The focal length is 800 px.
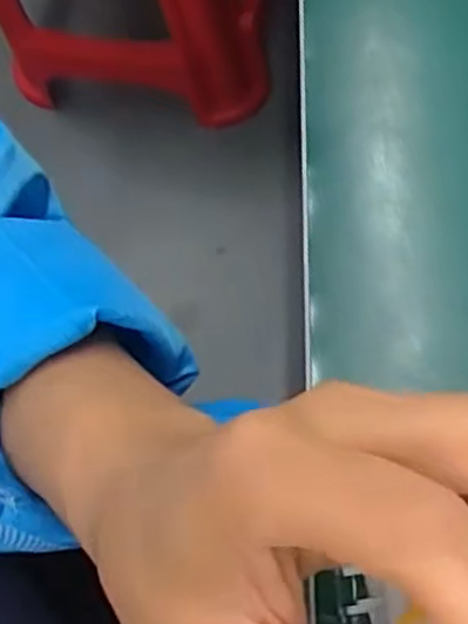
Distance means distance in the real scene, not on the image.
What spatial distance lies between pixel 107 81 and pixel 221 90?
13.5cm

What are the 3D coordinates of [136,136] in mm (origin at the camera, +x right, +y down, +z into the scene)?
(-118, -220, 1020)

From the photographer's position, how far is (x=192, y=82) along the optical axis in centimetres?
92.8

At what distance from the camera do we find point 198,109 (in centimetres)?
96.6

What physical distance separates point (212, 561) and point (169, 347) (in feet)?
0.430

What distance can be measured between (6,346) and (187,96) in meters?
0.743

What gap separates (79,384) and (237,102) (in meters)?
0.750

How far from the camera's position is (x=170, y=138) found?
1.012m

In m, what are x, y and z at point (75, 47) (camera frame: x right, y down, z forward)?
(-0.173, -0.297, 0.919)

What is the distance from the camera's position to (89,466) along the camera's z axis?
0.745ft

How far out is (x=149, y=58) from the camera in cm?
90.9

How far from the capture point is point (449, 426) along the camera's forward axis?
0.496ft

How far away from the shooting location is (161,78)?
93.2 centimetres

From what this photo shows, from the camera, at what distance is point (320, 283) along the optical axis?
11.39 inches

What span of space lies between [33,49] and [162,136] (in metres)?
0.176

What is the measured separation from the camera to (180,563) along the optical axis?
173mm

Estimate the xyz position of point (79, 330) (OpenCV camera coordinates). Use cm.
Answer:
(-4.7, 0.5, 25.9)
